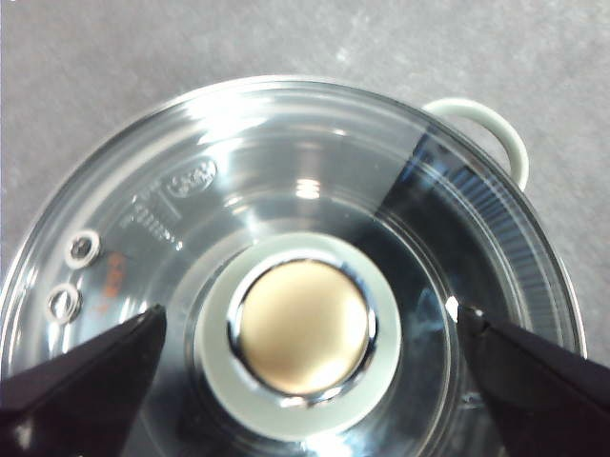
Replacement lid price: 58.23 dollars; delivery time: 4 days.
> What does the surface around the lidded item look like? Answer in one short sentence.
It is a grey, finely speckled surface.
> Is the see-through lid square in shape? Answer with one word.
No
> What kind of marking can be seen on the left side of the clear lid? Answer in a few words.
Faint lettering and an oval mark
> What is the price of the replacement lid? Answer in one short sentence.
The replacement lid costs 58.23 dollars.
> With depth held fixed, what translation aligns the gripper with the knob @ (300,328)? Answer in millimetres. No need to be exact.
3mm to the left / 4mm down
